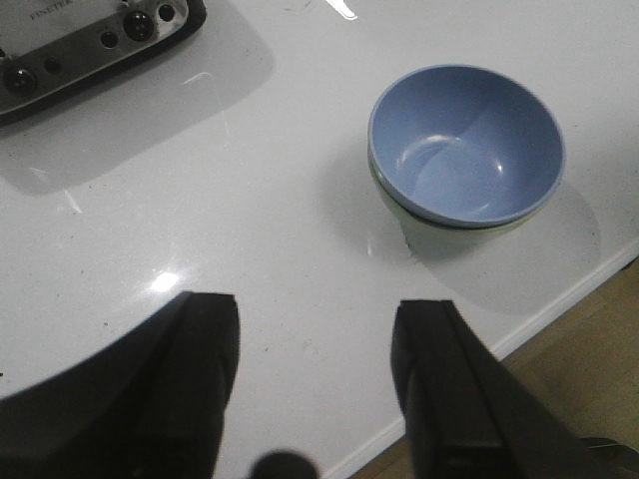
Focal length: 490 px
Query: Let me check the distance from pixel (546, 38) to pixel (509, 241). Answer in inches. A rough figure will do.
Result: 9
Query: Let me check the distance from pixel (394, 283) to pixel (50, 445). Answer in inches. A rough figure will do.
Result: 12
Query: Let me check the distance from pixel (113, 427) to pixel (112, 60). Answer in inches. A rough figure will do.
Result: 18
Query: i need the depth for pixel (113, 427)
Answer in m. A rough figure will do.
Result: 0.07
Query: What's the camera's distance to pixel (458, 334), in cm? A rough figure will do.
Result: 10
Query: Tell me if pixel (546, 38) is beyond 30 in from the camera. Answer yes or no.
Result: No
